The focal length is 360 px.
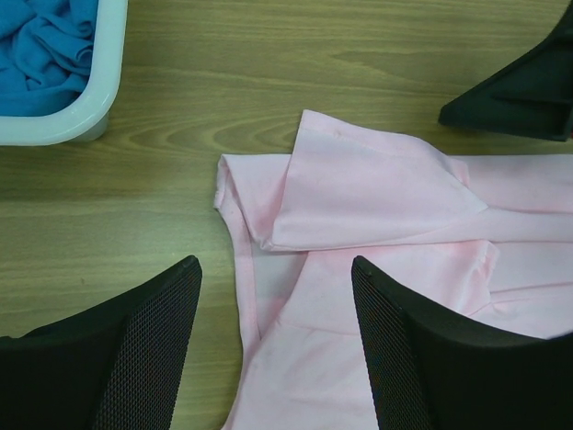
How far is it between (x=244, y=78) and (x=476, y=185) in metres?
0.221

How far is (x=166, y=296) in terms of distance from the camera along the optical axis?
0.108m

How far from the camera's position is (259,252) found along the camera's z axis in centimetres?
27.7

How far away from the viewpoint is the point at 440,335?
69mm

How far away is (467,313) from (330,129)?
189 millimetres

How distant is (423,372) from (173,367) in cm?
7.9

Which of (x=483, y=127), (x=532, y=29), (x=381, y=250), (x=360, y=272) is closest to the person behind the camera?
(x=360, y=272)

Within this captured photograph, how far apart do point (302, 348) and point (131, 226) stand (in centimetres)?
15.7

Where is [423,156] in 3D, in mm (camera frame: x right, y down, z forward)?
(114, -49, 299)

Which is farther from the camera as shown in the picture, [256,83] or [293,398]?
[256,83]

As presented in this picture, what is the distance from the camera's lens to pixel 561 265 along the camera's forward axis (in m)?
0.315

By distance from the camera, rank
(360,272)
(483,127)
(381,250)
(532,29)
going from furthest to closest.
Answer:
(532,29)
(381,250)
(483,127)
(360,272)

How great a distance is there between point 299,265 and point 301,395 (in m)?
0.095

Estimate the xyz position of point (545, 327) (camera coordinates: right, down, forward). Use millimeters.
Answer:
(224, 97, 304)

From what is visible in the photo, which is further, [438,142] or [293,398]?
[438,142]

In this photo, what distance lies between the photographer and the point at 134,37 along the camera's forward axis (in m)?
0.292

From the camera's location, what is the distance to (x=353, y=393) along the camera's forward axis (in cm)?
27.1

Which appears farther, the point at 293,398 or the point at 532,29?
the point at 532,29

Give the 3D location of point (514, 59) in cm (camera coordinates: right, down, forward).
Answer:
(22.2, -15.2, 34.6)

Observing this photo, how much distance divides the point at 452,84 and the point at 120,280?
1.082ft

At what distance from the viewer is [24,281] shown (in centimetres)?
25.2

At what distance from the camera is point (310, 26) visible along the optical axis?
318mm

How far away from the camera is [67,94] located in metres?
0.203
